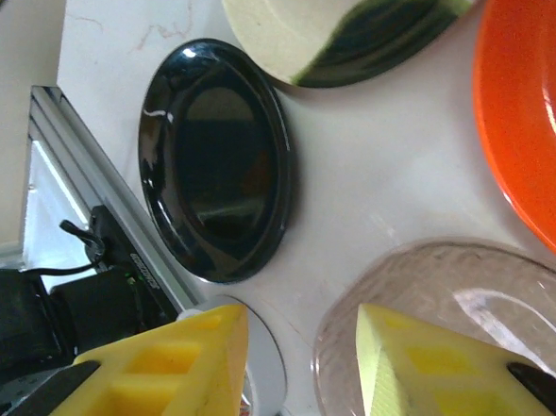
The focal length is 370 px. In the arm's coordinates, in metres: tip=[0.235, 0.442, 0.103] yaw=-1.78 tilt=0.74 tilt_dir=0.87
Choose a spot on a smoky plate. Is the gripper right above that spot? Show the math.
Smoky plate: pixel (469, 304)
Where the gripper would land: (425, 247)
Error right in the image ≈ 0.019 m
Error up in the image ≈ -0.022 m
Image right, in the arm's axes = (cos(yaw), sin(yaw)) = (cos(-1.78), sin(-1.78)) = (-0.208, -0.978)
Image up, in the arm's axes = (-sin(yaw), cos(yaw)) = (0.978, -0.208)
Move = error right · image right + error up · image up = 0.019 · (-0.208, -0.978) + (-0.022) · (0.978, -0.208) = (-0.025, -0.014) m
Goal = tip + move = (0.235, 0.442) + (-0.025, -0.014) = (0.210, 0.428) m
Length of the move = √((-0.025)² + (-0.014)²) = 0.029 m
Lined up (within 0.02 m)? 0.029 ≥ 0.02, so no
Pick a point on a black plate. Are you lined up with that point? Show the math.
Black plate: pixel (219, 158)
Where the gripper would land: (425, 247)
Error right in the image ≈ -0.131 m
Error up in the image ≈ 0.033 m
Image right, in the arm's axes = (cos(yaw), sin(yaw)) = (cos(-1.78), sin(-1.78)) = (-0.208, -0.978)
Image up, in the arm's axes = (-sin(yaw), cos(yaw)) = (0.978, -0.208)
Move = error right · image right + error up · image up = -0.131 · (-0.208, -0.978) + 0.033 · (0.978, -0.208) = (0.060, 0.121) m
Goal = tip + move = (0.235, 0.442) + (0.060, 0.121) = (0.295, 0.563) m
Length of the move = √(0.060² + 0.121²) = 0.135 m
Lined up (within 0.02 m)? 0.135 ≥ 0.02, so no
